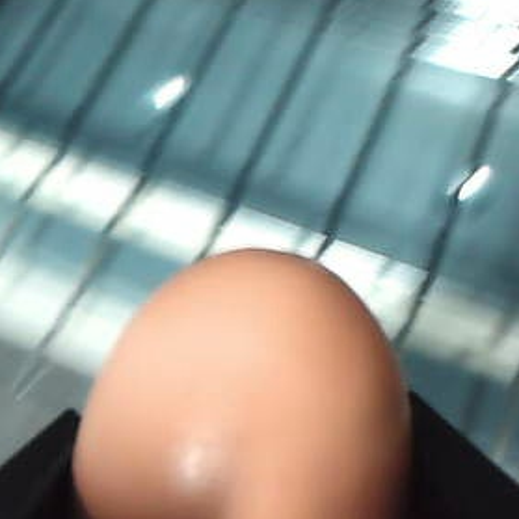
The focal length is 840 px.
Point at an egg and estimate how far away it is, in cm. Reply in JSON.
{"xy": [244, 441], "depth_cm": 8.9}
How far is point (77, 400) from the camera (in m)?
0.25
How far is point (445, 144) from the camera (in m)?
0.24
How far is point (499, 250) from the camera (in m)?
0.22
